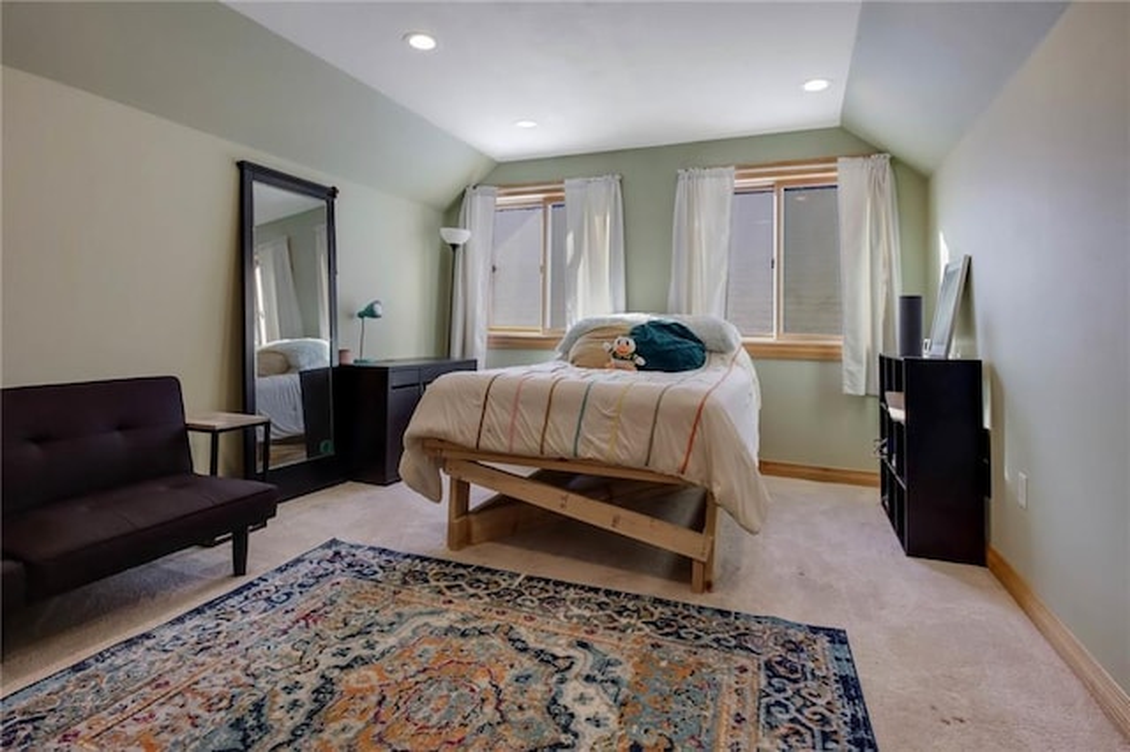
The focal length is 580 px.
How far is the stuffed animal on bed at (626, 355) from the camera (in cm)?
347.5
